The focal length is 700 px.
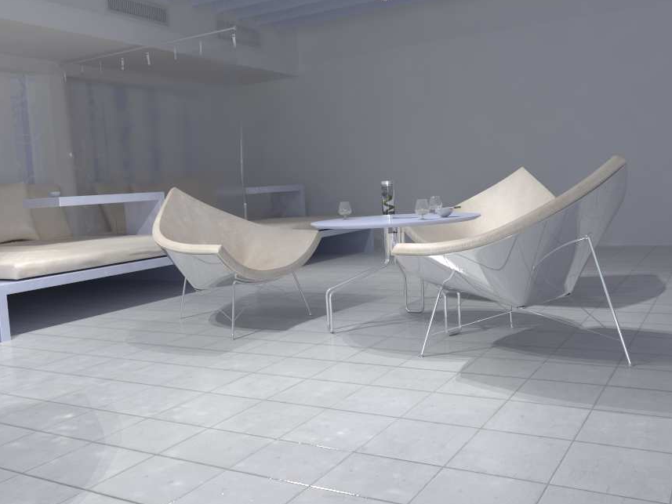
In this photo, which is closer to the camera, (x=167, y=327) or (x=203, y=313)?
(x=167, y=327)

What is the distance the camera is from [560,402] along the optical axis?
7.16 ft

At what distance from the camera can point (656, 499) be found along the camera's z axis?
4.97ft

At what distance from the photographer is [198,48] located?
649 centimetres

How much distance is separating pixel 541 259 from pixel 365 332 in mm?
1073

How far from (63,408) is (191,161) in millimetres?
3533

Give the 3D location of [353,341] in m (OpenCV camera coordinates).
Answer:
(0.08, 0.41, 3.18)

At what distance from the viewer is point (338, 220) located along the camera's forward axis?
353cm

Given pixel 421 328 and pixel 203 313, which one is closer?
pixel 421 328

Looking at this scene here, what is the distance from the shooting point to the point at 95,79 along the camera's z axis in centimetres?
611

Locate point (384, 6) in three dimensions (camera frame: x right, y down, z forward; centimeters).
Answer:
(48, -245, 695)

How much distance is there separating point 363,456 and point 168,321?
2.33 metres

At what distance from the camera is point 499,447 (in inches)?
72.6

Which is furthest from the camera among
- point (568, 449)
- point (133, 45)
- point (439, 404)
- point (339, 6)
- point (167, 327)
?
point (339, 6)

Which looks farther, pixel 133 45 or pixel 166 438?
pixel 133 45

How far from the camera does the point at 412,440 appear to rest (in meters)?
1.93

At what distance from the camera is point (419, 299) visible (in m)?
4.19

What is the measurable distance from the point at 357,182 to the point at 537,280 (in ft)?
17.5

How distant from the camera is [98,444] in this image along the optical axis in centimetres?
202

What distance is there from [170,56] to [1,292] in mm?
2772

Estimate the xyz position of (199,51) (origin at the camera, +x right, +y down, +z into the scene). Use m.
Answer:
(-1.09, -1.60, 5.50)

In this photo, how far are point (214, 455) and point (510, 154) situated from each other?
5.68 metres

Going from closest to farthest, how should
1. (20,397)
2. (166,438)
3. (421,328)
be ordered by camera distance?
(166,438) < (20,397) < (421,328)
